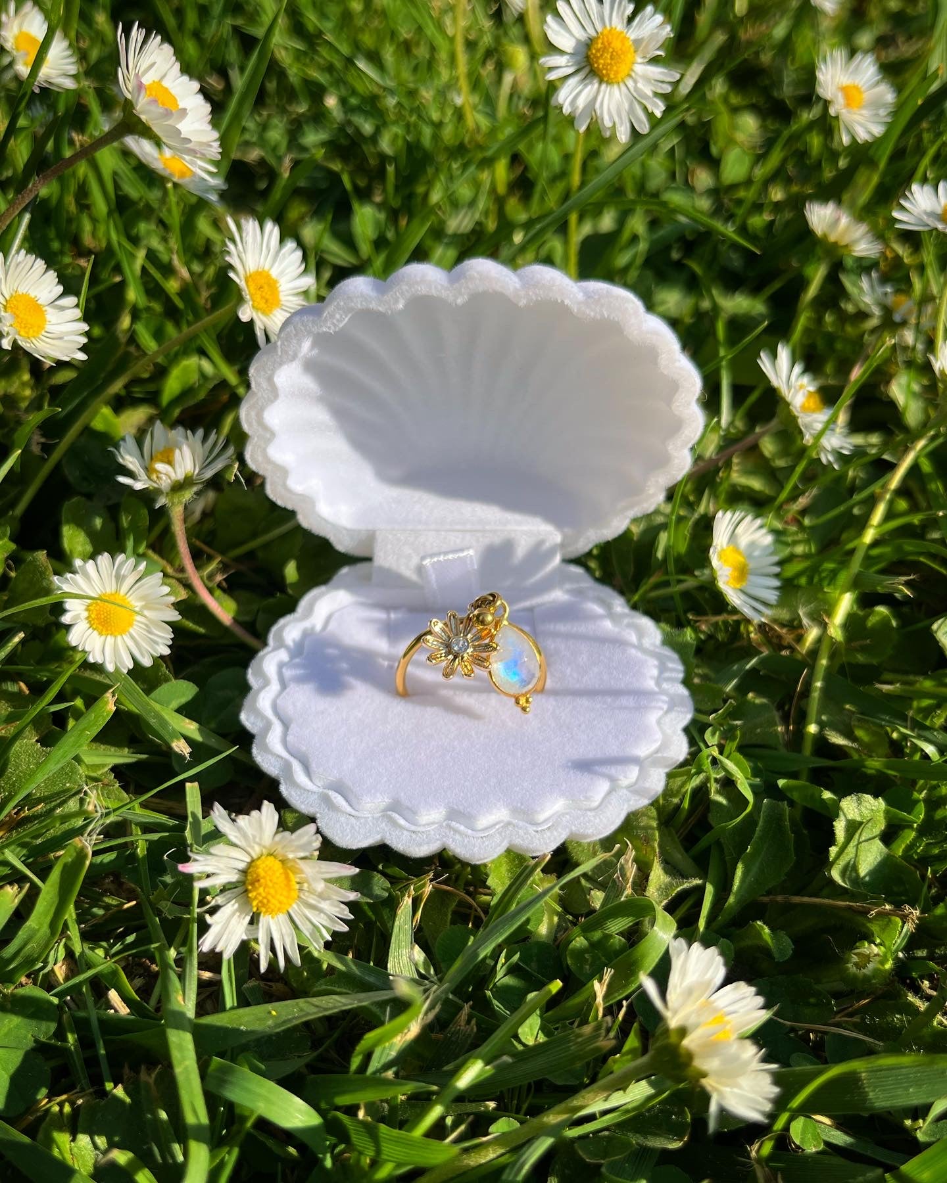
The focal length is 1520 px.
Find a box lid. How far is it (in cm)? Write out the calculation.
Location: (471, 408)
Opposite edges: (241, 412), (695, 401)
Span in the image = √((695 − 241)² + (412 − 401)²) = 454 px
Actual span ≈ 6.1 cm
Depth = focal length × actual span / span in the image = 1520 × 6.1 / 454 = 20.4 cm
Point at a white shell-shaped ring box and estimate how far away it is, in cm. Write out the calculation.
Location: (455, 520)
Opposite edges: (460, 856), (479, 264)
Span in the image = √((479 − 460)² + (856 − 264)²) = 592 px
Actual span ≈ 7.9 cm
Depth = focal length × actual span / span in the image = 1520 × 7.9 / 592 = 20.3 cm
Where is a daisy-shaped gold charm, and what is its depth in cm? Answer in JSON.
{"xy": [460, 644], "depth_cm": 20.3}
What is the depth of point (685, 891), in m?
0.199
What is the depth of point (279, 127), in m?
0.254
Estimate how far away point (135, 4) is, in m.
0.256
